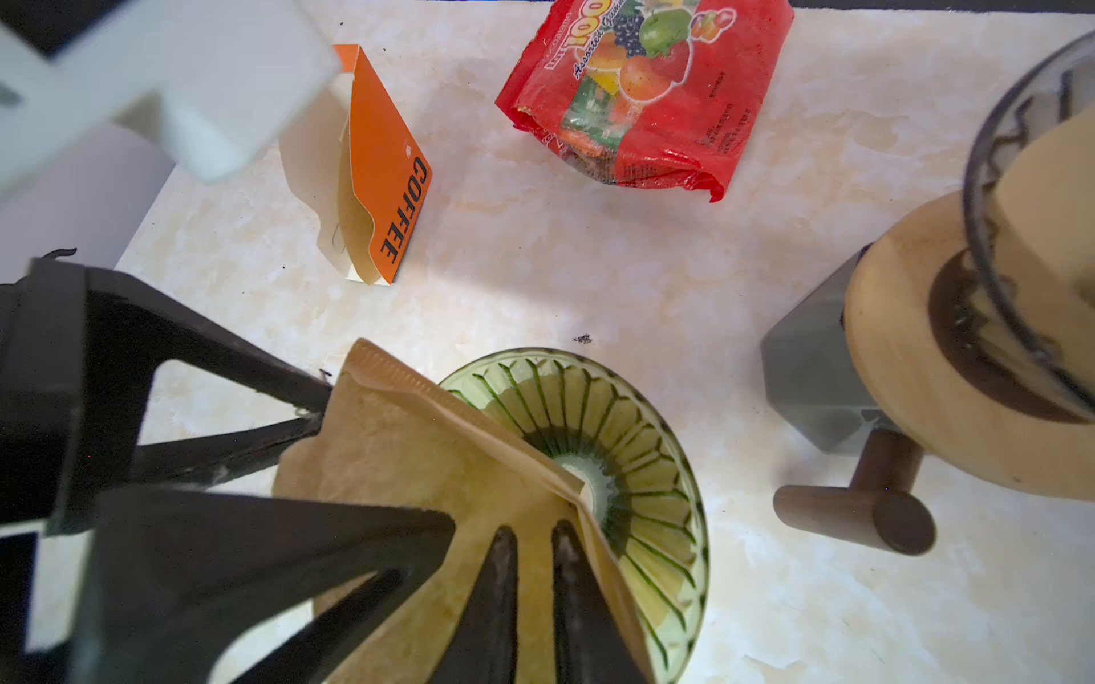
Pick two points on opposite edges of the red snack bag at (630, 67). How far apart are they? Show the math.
Real size ≈ 17.9 cm
Endpoints: (537, 33), (756, 113)
Size in the image = √((756 − 537)² + (113 − 33)²) = 233 px
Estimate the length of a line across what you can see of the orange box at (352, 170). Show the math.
Real size ≈ 9.5 cm
Endpoints: (302, 200), (412, 136)
Size in the image = √((412 − 302)² + (200 − 136)²) = 127 px
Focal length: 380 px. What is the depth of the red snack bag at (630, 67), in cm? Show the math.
Distance = focal length × real size ÷ size in the image = 380 × 17.9 ÷ 233 = 29.2 cm
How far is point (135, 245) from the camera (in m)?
0.436
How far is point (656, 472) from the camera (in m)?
0.116
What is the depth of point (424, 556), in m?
0.100
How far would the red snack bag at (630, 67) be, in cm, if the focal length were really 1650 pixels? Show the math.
Distance = focal length × real size ÷ size in the image = 1650 × 17.9 ÷ 233 = 126.8 cm
